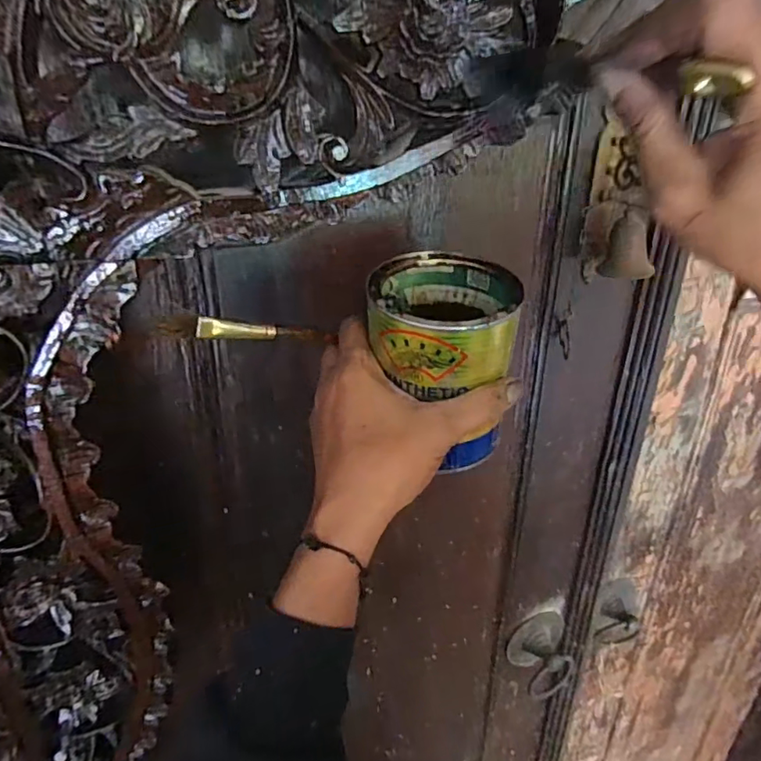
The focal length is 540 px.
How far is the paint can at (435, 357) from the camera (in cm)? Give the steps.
Endpoints: (444, 252), (444, 473)
Real span ≈ 15.3 cm
Span in pixels = 473 − 252 = 221 px
Depth = focal length × real span / span in pixels = 540 × 15.3 / 221 = 37.4 cm
